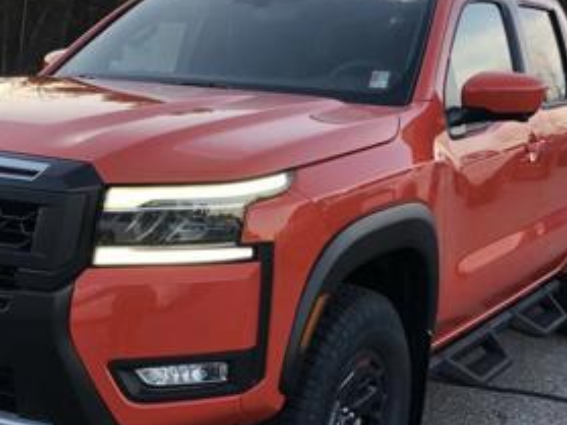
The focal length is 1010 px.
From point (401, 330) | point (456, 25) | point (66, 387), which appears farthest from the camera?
point (456, 25)

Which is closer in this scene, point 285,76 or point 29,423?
point 29,423

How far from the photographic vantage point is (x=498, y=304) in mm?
4371

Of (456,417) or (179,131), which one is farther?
(456,417)

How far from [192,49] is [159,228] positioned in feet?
5.50

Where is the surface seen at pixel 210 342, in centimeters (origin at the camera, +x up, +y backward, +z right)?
(-32, -247, -18)

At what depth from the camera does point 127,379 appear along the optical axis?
2437 mm

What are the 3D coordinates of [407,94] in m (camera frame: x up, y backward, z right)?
(0.39, -3.44, 0.41)

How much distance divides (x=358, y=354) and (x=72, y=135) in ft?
3.48

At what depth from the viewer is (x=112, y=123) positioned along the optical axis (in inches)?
108

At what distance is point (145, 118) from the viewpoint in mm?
2815

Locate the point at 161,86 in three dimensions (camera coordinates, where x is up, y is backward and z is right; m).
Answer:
(0.45, -3.61, -0.44)

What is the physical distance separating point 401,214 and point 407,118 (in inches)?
14.8

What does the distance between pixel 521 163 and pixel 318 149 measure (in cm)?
165

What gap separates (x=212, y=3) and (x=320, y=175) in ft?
5.59

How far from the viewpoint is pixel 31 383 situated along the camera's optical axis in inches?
94.6

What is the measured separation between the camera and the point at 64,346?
236 cm

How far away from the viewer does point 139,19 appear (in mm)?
4335

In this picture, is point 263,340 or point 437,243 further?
point 437,243

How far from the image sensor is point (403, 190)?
314 cm

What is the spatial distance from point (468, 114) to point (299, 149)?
45.6 inches

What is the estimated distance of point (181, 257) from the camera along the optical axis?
2.46 m

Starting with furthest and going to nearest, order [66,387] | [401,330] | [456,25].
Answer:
1. [456,25]
2. [401,330]
3. [66,387]
